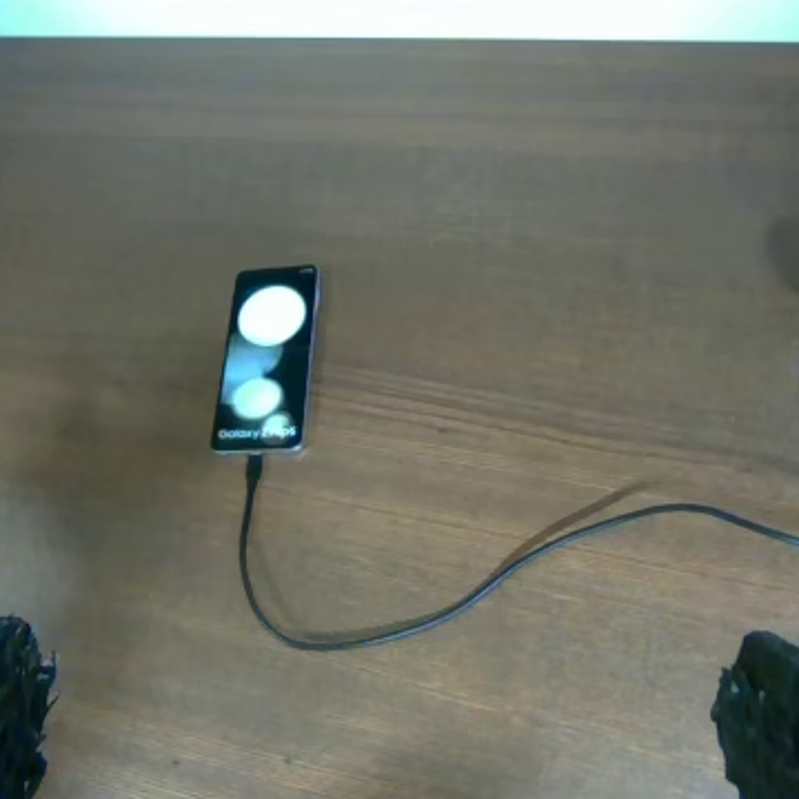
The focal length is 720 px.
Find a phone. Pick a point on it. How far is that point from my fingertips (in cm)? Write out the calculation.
Where the fingertips would meet: pixel (389, 661), depth ≈ 9.5 cm
Phone: pixel (267, 380), depth ≈ 55.8 cm
Ahead = object depth - fingertip depth = 55.8 - 9.5 = 46.3 cm
Right of the fingertips ≈ -9.5 cm
Down from the fingertips ≈ -4.7 cm
Distance = sqrt(ahead^2 + right^2 + down^2) = sqrt(46.3^2 + (-9.5)^2 + (-4.7)^2) = 47.5 cm
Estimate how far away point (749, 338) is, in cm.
51.3
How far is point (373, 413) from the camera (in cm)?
53.4
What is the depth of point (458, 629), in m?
0.452
